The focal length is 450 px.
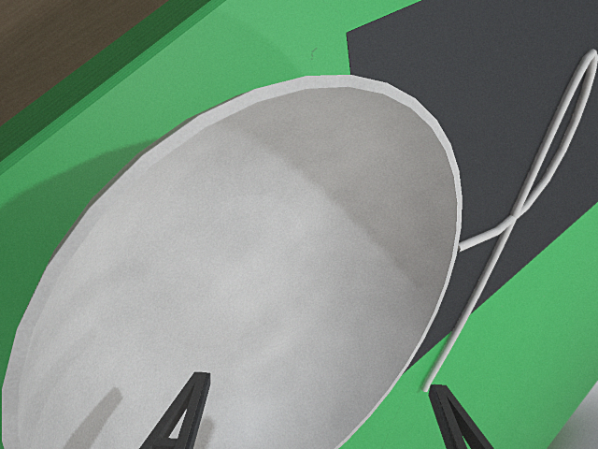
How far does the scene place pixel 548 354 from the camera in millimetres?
542

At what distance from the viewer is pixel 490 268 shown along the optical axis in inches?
12.65

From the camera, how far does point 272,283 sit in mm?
192

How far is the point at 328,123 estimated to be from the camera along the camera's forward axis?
0.15 m

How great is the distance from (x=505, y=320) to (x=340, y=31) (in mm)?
325

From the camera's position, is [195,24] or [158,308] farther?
[158,308]

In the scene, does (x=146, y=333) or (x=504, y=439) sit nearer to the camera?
(x=146, y=333)

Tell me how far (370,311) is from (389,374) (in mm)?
30

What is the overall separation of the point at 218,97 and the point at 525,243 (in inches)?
11.61

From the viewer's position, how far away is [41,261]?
134mm

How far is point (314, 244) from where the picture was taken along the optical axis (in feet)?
0.65

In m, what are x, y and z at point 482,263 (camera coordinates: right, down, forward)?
(0.130, 0.027, 0.320)

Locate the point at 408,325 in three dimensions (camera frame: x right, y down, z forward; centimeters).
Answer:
(5.0, 4.6, 20.8)

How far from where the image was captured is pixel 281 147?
0.16 metres

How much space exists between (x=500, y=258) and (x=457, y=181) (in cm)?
19.5

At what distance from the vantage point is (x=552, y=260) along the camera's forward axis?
16.12 inches

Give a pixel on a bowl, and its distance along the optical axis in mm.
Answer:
[245,275], 180 mm
